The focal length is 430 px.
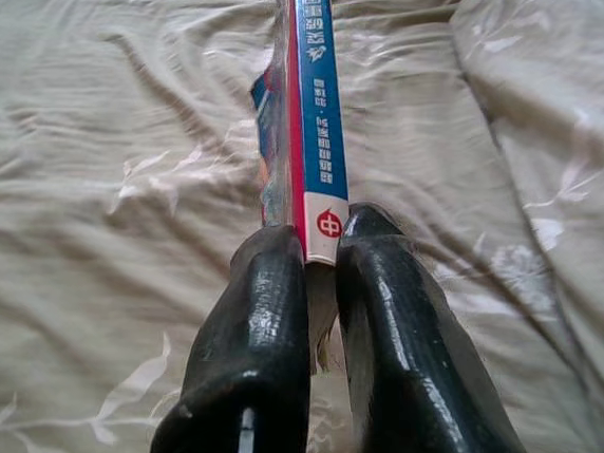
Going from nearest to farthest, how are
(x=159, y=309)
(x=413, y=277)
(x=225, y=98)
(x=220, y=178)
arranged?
(x=413, y=277) < (x=159, y=309) < (x=220, y=178) < (x=225, y=98)

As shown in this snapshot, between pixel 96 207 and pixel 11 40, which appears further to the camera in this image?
pixel 11 40

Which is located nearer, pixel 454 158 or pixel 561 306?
pixel 561 306

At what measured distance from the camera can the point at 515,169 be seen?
0.398m

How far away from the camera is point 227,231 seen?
0.369 meters

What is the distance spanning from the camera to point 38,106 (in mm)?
462

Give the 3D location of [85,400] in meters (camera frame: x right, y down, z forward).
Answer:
(-0.152, 0.122, 0.295)

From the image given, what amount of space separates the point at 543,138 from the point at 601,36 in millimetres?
121

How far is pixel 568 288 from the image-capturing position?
316 millimetres

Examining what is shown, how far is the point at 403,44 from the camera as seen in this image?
0.550 meters

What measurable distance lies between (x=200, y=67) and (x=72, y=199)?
0.735ft

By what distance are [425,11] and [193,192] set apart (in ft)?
1.419

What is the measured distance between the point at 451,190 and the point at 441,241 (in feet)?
0.193

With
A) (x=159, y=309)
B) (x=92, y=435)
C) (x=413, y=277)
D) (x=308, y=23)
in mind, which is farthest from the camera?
(x=159, y=309)

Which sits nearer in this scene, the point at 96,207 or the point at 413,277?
the point at 413,277

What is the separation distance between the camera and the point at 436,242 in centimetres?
37.4

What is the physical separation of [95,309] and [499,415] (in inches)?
13.09

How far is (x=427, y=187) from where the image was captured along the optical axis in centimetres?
40.5

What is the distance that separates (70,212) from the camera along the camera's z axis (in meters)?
0.377

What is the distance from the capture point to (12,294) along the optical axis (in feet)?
1.099

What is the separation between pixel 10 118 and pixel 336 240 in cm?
49.7

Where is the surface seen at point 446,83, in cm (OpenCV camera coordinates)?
(16.9, -16.8, 49.9)

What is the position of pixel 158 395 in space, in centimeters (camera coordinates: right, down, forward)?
(-10.1, 11.9, 29.7)
